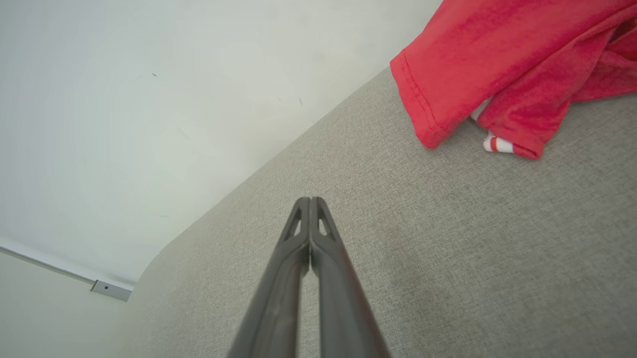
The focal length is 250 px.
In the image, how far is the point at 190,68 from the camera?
48.1 cm

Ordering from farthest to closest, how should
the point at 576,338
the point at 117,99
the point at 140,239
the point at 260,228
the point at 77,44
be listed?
the point at 140,239 → the point at 117,99 → the point at 77,44 → the point at 260,228 → the point at 576,338

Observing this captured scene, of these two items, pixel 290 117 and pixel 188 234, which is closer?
pixel 188 234

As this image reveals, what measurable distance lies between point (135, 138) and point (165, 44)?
0.247 m

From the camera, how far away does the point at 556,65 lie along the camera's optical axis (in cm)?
12.3

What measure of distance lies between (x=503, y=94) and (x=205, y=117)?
0.548 meters

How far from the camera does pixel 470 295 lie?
0.127 m

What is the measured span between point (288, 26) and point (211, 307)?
461 millimetres

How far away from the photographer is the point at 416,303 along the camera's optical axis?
5.55 inches

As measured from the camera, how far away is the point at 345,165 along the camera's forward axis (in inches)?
10.28

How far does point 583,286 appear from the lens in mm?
101

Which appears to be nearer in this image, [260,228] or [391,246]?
[391,246]

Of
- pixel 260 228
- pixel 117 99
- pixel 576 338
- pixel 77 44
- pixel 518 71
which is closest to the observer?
pixel 576 338

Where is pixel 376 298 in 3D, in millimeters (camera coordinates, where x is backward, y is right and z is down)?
(-157, 38, 78)

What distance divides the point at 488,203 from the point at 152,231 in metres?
0.920

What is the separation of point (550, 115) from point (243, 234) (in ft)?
1.016

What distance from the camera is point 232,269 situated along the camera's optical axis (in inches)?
11.12

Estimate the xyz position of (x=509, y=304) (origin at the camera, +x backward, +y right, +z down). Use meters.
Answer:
(-0.115, 0.093, 0.062)

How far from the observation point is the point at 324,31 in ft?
1.487

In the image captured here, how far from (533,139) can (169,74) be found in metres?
0.577

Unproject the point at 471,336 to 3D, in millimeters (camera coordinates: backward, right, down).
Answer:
(-118, 76, 79)

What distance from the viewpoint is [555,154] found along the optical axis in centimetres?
13.7

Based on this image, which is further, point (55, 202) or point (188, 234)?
point (55, 202)
